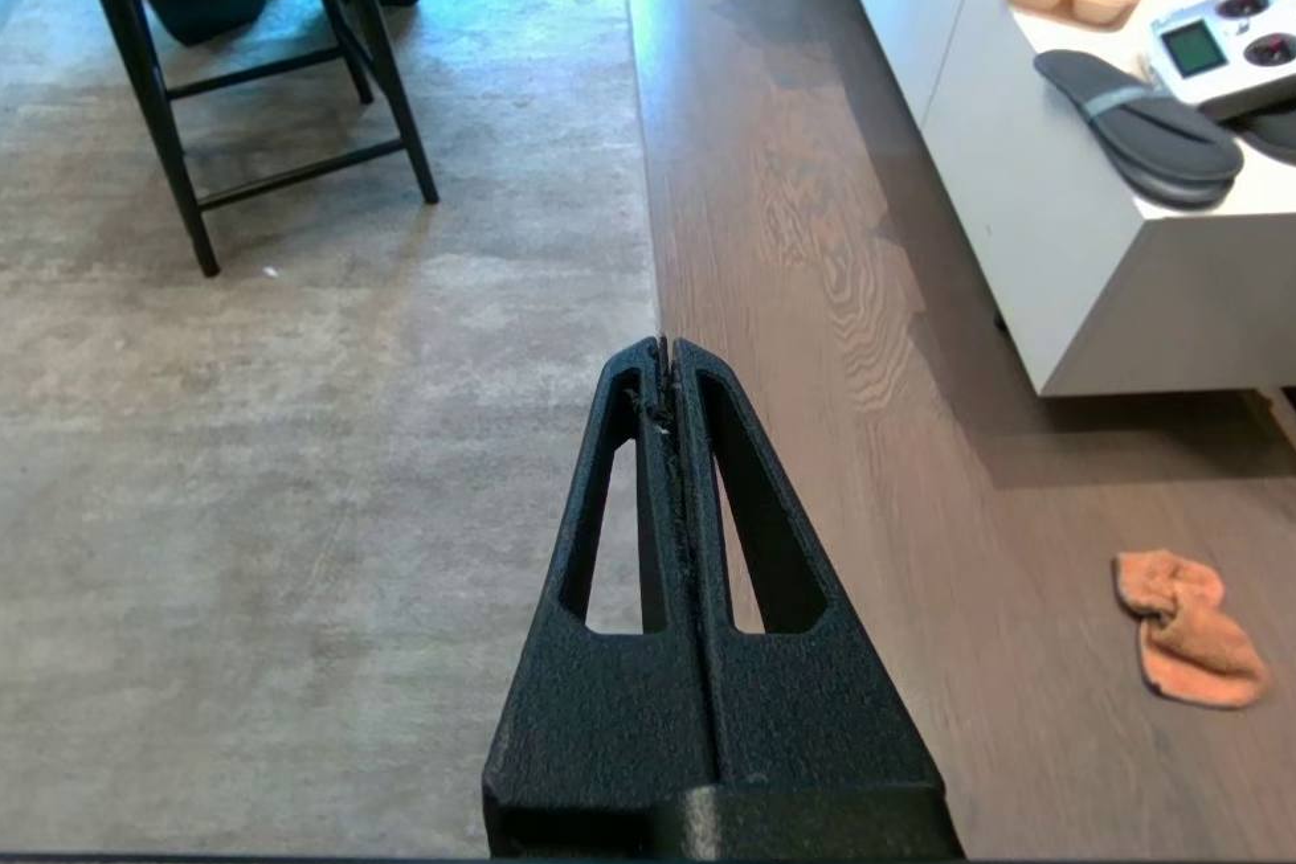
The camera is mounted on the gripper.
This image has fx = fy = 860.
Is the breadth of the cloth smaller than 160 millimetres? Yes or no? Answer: Yes.
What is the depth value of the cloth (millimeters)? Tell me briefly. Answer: It's roughly 983 millimetres from the lens.
